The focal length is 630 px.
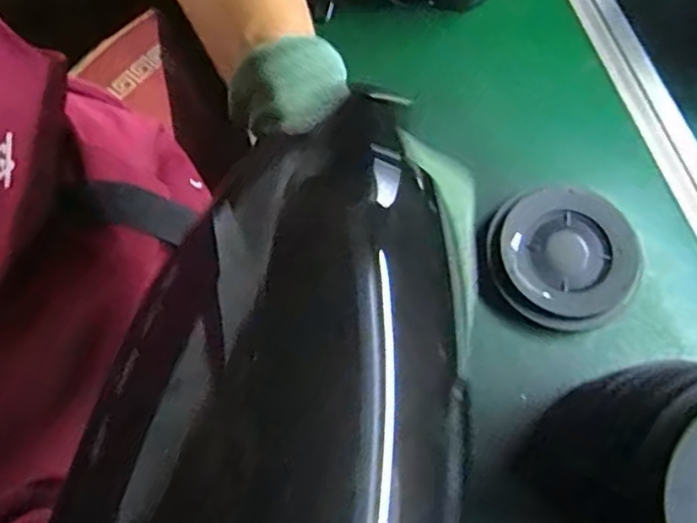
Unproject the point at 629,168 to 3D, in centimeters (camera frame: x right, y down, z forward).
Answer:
(25.1, -8.3, 55.8)

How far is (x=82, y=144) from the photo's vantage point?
402 mm

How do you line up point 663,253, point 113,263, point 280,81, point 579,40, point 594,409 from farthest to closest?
point 579,40 → point 663,253 → point 594,409 → point 113,263 → point 280,81

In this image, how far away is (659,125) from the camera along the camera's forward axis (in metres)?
0.56

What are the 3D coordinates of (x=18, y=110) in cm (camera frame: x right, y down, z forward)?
(-15.5, -7.1, 29.3)

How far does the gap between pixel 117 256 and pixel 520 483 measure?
34.1 cm

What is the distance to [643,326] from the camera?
0.51 m

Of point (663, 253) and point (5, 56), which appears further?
point (663, 253)

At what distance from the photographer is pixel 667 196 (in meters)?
0.55

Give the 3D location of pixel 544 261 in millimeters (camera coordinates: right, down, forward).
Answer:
(158, 0, 503)

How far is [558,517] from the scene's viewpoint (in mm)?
468

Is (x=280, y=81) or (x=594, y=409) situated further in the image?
(x=594, y=409)

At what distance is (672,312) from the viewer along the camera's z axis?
0.52 metres

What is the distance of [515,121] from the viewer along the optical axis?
60.3 cm

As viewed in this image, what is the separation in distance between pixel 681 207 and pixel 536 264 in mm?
152

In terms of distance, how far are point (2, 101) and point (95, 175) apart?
12.2 centimetres

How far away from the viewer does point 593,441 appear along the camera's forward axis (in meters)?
0.47

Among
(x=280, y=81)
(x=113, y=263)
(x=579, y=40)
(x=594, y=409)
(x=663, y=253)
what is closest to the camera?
(x=280, y=81)

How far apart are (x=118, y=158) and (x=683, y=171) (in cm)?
46.5

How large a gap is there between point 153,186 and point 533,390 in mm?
323

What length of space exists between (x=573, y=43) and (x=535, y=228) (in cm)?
20.9

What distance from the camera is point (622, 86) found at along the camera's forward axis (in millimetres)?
580
